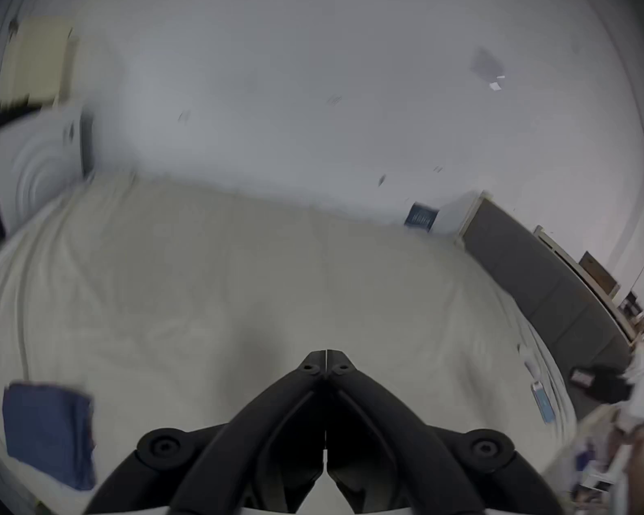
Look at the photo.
Prompt: Distance, the surface at 318,120 to the surface at 458,97 in inches?
Response: 21.5 in.

Prompt: Distance, the surface at 291,98 to the surface at 173,406 in inches?
Response: 33.1 in.

Prompt: Distance, the surface at 247,55 to the surface at 331,77 in inches?
Response: 10.6 in.

Prompt: Camera distance of the surface at 318,120 in inches?
Response: 26.6 in.

Prompt: Tell me the distance between the camera and the surface at 173,406. I need it in inches.
Response: 11.4 in.

Prompt: Report the depth value at the surface at 291,98. I need it in inches.
Response: 24.2 in.

Prompt: Which is nearer in depth, the surface at 458,97 or the surface at 495,361?
Response: The surface at 495,361.

Prompt: What is the distance between the camera and the surface at 331,77 in inches?
Response: 22.8 in.

